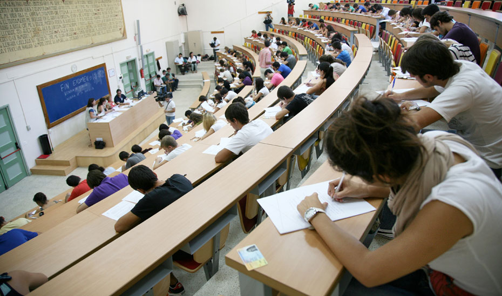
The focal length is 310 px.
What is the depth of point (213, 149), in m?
3.240
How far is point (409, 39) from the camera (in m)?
5.125
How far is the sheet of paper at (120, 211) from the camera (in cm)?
252.1
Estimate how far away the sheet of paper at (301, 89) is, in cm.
515.6
